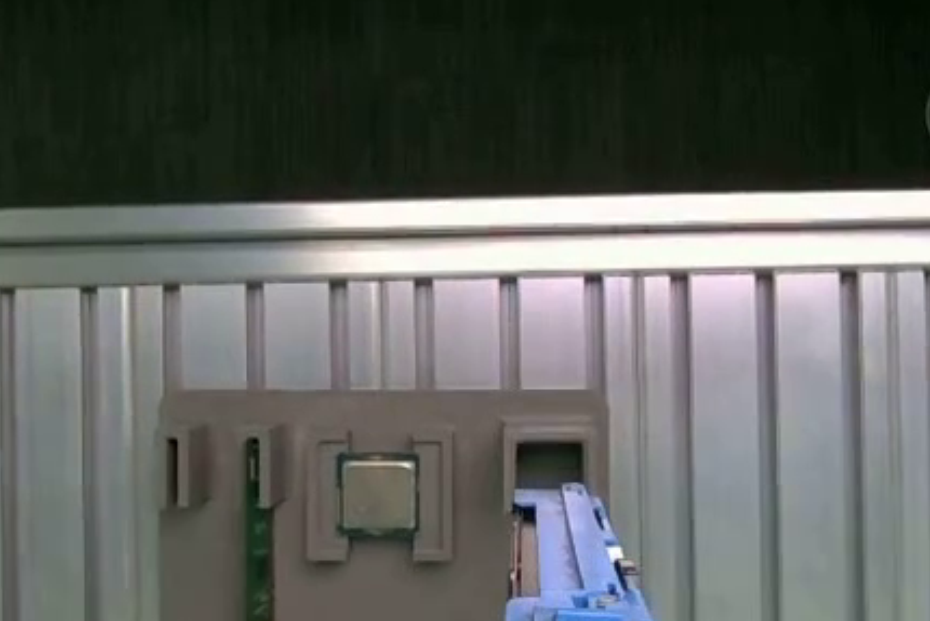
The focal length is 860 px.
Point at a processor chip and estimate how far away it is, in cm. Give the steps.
Pixel: (377, 494)
Opposite edges: (377, 453), (377, 537)
Size in the image = 537 - 453 = 84 px
Real size ≈ 3.7 cm
Distance from the camera = focal length · real size / size in the image = 860 · 3.7 / 84 = 37.9 cm
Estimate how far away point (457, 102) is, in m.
1.214
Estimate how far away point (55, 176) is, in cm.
121.7
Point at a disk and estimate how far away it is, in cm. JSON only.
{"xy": [567, 583], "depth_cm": 17.6}
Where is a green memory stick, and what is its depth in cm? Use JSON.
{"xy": [260, 559], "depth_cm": 37.7}
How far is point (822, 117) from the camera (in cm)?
121.5
